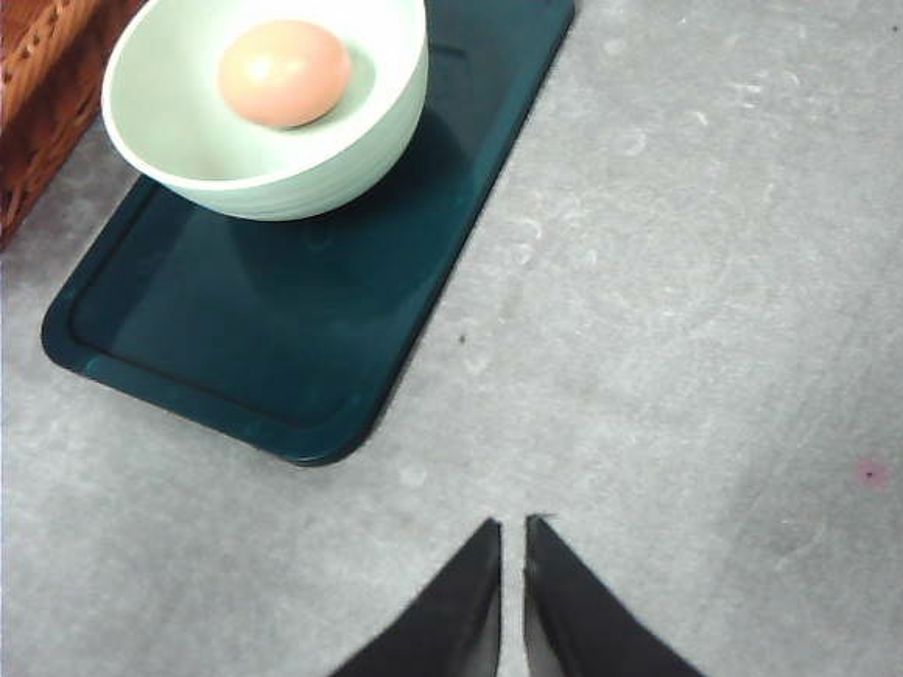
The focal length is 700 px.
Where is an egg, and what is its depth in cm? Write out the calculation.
Location: (282, 72)
Edges: (217, 73), (351, 73)
Apparent size = 351 - 217 = 134 px
Real size ≈ 5.8 cm
Distance from the camera = focal length · real size / apparent size = 700 · 5.8 / 134 = 30.3 cm
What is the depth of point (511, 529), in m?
0.256
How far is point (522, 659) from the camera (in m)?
0.239
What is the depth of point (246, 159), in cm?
32.2
